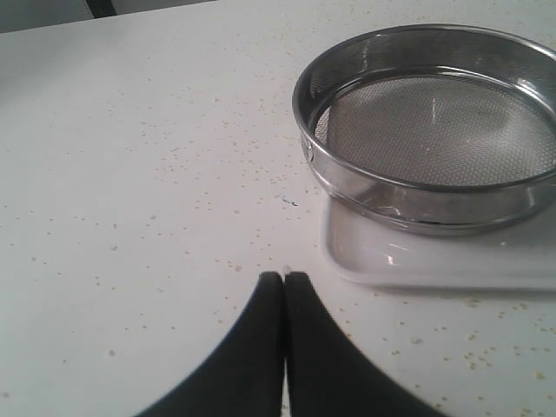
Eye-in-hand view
**Does a leftward nudge carry the sieve away from the centre or toward the centre of the image?**
toward the centre

**If each half of the frame held a separate inventory, which half's inventory, left or right, would contain the white tray @ (514, 258)?**
right

